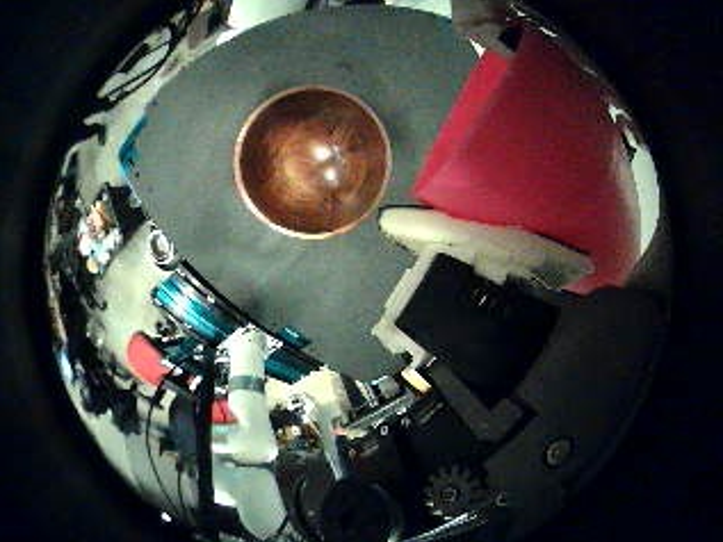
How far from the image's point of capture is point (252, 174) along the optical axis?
16.1 cm

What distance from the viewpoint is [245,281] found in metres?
0.29

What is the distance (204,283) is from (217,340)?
0.665ft

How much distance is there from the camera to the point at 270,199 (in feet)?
0.61

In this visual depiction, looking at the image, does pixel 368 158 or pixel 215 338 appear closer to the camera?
pixel 368 158

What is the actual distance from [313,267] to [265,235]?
0.347 feet

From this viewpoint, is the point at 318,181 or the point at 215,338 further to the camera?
the point at 215,338

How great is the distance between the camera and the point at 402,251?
0.39m

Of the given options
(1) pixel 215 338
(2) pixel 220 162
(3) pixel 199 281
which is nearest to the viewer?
(2) pixel 220 162

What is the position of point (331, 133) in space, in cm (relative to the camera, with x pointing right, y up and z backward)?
(-4.1, 19.4, -20.2)

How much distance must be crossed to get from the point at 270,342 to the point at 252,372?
124 mm

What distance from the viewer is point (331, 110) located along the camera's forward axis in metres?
0.17

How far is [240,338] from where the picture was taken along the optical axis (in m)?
0.42

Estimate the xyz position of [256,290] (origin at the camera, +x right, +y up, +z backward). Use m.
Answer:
(-0.202, -0.038, -0.304)

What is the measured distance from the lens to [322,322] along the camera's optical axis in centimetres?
39.3

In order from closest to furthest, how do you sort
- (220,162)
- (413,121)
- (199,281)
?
(220,162) → (413,121) → (199,281)

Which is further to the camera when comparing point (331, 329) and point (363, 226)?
point (331, 329)

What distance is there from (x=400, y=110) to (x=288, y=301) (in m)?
0.44

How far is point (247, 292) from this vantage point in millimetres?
299

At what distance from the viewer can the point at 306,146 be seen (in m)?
0.21

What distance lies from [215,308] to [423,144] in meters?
0.61

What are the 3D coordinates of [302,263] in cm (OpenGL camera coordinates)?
(-11.0, 1.5, -31.5)

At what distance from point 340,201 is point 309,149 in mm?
93
